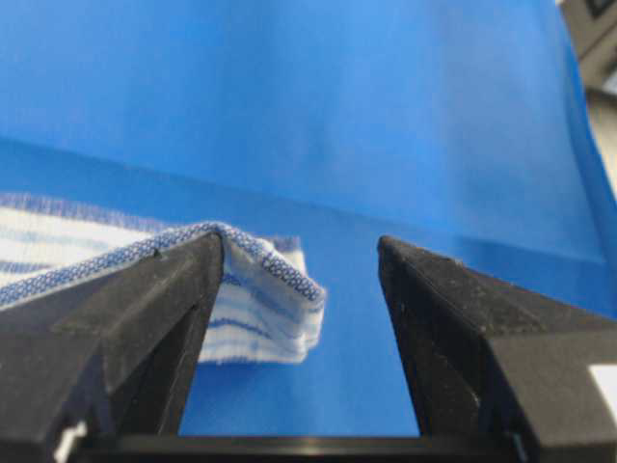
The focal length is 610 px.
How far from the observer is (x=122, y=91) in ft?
0.932

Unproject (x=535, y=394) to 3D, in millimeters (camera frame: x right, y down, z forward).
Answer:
(34, 24, 88)

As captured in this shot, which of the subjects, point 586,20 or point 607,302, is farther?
point 586,20

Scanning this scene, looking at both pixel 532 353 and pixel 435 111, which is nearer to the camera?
pixel 532 353

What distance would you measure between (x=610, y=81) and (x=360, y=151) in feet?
4.690

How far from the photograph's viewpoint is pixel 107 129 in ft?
0.890

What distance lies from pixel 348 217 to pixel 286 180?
0.112 feet

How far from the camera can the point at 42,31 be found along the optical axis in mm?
284

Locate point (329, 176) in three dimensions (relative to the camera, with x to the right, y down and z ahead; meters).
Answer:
(0.016, -0.025, 0.302)

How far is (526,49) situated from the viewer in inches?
16.49

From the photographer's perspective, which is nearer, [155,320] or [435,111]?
[155,320]

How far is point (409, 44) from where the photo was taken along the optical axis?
375mm

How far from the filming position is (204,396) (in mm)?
228

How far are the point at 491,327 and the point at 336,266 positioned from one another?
181 millimetres

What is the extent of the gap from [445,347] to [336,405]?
136 mm

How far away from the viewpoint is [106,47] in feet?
0.960

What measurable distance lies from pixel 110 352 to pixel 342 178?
22.4 cm

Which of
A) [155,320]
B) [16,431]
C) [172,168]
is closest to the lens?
[16,431]

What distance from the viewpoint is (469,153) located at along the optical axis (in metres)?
0.345

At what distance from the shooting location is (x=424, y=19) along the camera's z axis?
0.395m

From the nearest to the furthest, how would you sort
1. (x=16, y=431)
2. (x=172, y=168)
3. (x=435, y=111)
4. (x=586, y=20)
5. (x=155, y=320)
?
1. (x=16, y=431)
2. (x=155, y=320)
3. (x=172, y=168)
4. (x=435, y=111)
5. (x=586, y=20)

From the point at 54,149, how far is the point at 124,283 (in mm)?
166

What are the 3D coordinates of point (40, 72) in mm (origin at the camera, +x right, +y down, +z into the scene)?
(-115, -69, 273)
